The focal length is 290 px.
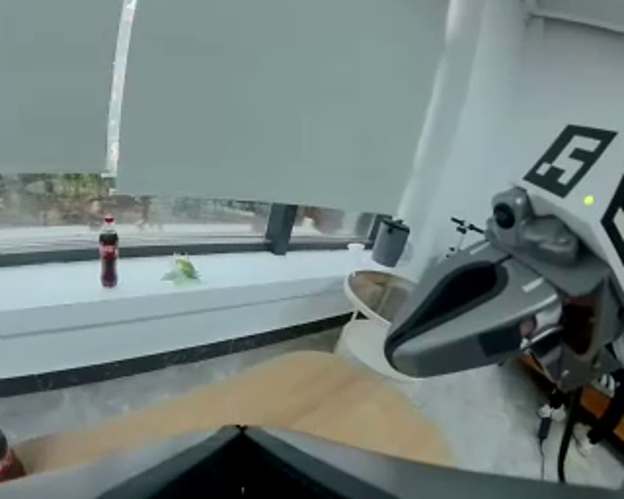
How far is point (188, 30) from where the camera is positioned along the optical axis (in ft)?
2.721

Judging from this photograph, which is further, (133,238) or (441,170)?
(441,170)

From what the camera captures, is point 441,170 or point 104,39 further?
point 441,170

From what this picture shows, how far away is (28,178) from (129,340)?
0.722 metres

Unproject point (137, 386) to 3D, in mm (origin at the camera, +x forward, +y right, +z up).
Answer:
(925, -666, -530)

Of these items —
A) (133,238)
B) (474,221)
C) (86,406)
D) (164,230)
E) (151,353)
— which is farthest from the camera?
(474,221)

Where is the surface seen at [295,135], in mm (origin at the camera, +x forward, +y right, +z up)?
(1286, -63, 507)

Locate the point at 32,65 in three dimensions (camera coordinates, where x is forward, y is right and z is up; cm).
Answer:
(55.4, -76.1, 57.8)

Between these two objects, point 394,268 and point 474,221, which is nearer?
point 394,268

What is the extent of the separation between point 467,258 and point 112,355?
1119 mm

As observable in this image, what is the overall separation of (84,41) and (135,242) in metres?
0.760

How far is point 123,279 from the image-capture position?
0.897 meters

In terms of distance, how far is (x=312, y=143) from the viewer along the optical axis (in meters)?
1.368

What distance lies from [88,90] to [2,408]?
3.675 feet

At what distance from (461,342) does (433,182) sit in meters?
1.998

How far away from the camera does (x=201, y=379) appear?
109.4 cm

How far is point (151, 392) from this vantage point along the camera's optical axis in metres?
0.929

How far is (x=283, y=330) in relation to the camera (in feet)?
4.837

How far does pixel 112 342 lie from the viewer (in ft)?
2.767

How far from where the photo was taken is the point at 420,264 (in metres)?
2.203

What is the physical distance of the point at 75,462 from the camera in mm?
278

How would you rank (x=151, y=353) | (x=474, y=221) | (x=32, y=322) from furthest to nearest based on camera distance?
(x=474, y=221) > (x=151, y=353) > (x=32, y=322)

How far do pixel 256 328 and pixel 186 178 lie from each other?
2.426 feet
